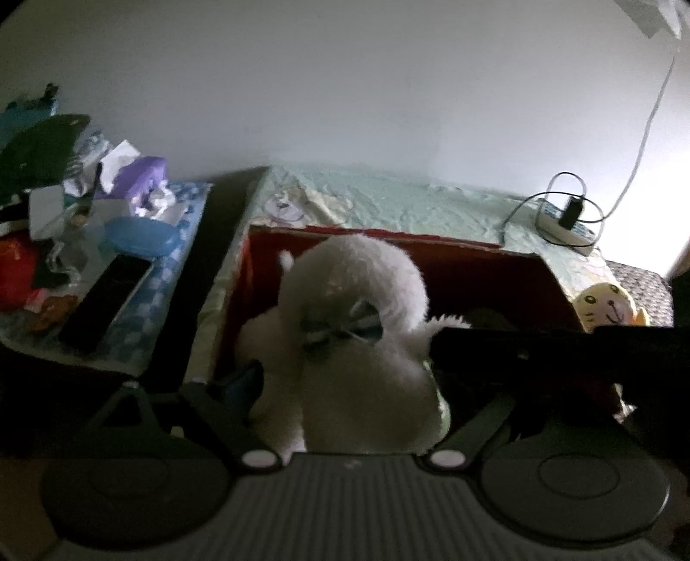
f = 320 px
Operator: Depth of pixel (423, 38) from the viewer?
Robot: 44.8 centimeters from the camera.
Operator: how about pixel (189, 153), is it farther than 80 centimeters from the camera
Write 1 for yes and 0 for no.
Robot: 0
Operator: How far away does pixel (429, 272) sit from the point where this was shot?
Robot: Pixel (429, 272) sits about 29.4 centimeters away.
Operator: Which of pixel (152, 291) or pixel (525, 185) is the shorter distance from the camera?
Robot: Pixel (152, 291) is nearer.
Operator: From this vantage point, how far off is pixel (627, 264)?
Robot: Approximately 87.6 centimeters.
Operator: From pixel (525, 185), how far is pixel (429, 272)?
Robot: I'd say 56.7 centimeters.
